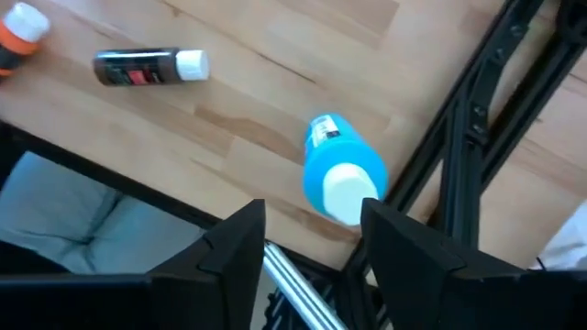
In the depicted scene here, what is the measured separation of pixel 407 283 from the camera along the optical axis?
7.8cm

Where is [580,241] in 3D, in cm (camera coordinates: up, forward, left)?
(-8.9, 33.1, -32.3)

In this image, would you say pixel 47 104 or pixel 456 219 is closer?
pixel 456 219

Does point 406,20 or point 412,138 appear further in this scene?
point 412,138

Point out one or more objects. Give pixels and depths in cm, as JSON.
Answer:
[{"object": "blue bottle", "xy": [335, 170], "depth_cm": 16.5}]

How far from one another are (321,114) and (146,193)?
0.702 feet

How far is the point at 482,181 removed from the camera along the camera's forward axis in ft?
0.94

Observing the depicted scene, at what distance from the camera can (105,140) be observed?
0.32 metres

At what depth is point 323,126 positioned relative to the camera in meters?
0.24

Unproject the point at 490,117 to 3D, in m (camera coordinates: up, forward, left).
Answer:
(0.043, 0.284, -0.191)

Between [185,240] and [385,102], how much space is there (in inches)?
17.20

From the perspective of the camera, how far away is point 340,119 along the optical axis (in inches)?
10.94

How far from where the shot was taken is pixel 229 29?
0.925 ft

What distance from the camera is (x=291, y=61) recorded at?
0.29 m

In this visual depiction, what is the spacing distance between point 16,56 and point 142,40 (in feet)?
0.39

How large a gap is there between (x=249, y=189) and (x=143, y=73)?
153 mm

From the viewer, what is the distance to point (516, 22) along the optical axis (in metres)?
0.25

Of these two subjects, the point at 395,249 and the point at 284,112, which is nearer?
the point at 395,249
